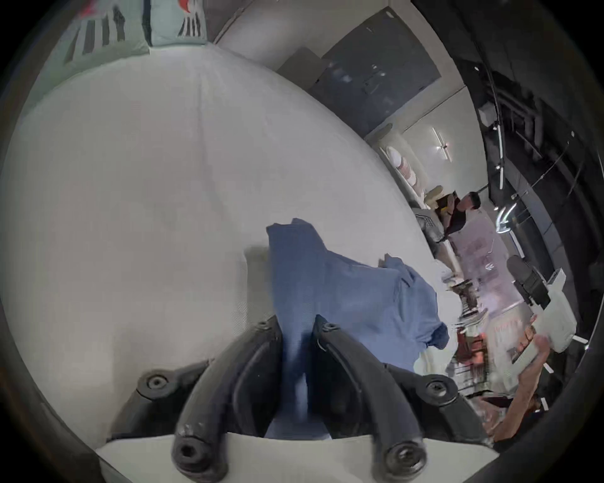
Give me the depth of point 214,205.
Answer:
Maybe 0.145 metres.
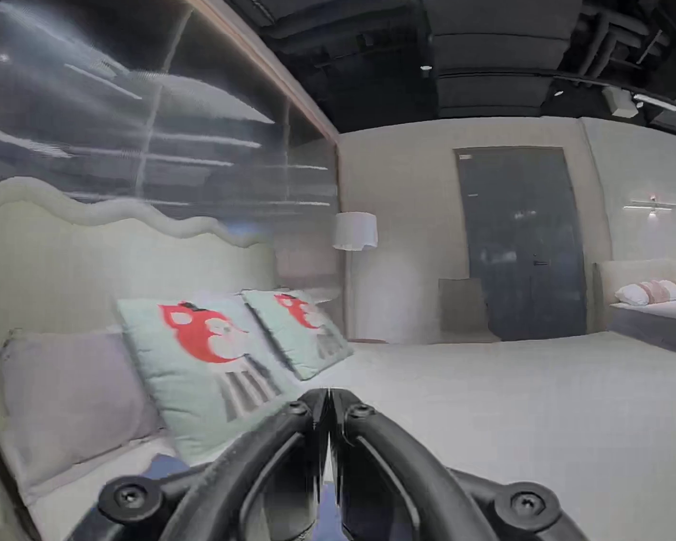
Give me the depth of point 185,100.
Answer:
Maybe 1.037 metres.
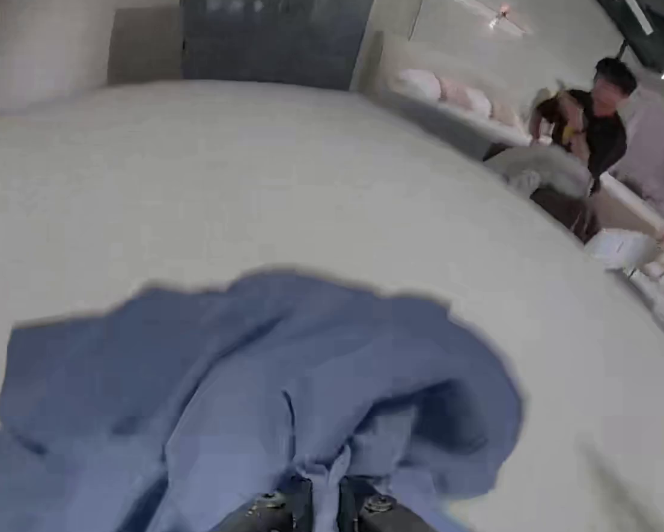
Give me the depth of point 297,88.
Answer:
Maybe 1.091 metres.
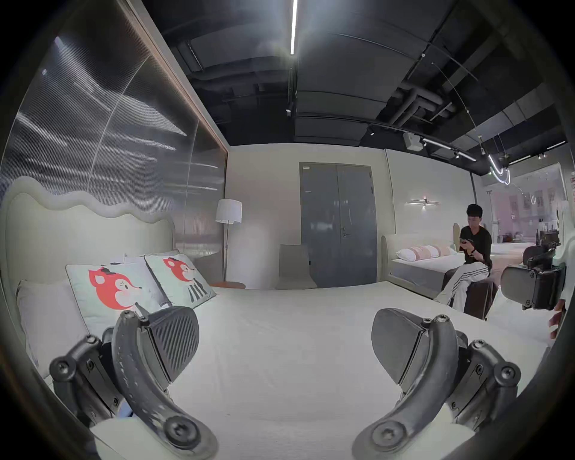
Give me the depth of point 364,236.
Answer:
Maybe 2.954 metres.
